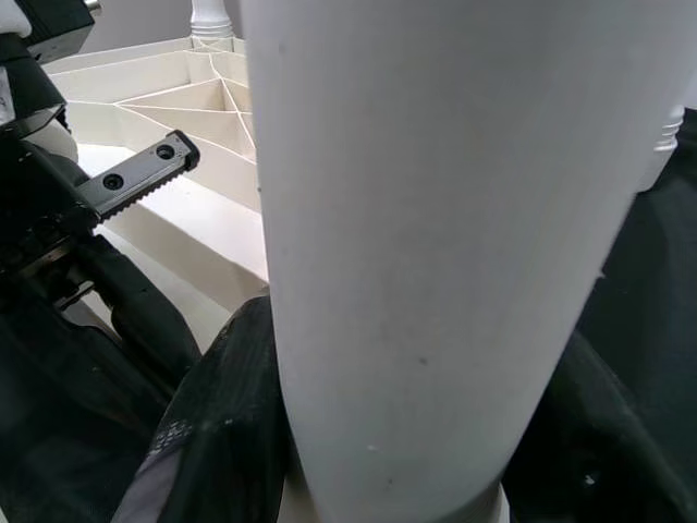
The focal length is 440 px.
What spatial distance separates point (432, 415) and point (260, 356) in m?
0.025

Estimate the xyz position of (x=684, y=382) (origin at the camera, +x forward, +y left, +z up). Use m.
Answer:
(0.183, -0.141, -0.053)

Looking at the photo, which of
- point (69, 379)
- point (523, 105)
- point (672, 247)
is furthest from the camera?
point (672, 247)

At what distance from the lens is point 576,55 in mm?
36

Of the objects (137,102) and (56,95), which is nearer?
(56,95)

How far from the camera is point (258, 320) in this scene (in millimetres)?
70

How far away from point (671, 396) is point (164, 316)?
19.4 cm

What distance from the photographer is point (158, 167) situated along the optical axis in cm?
13.6

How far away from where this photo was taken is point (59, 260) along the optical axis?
0.124m

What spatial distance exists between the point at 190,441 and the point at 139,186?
10.0 centimetres

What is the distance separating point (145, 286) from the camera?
0.133 metres

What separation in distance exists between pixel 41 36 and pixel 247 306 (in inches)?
3.47

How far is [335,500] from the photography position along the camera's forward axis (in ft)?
0.200

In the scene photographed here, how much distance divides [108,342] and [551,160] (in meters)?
0.121

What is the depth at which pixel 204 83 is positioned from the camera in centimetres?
34.1

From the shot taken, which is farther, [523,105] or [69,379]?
[69,379]

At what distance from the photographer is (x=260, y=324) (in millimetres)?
69

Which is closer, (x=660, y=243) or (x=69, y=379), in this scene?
(x=69, y=379)

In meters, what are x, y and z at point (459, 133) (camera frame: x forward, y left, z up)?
(0.039, -0.010, 0.011)

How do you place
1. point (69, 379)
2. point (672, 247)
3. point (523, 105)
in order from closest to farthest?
point (523, 105)
point (69, 379)
point (672, 247)

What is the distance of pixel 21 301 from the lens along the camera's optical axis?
0.372 feet

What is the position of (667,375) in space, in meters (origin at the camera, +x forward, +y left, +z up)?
(0.186, -0.136, -0.050)

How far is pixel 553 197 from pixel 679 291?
10.20 inches
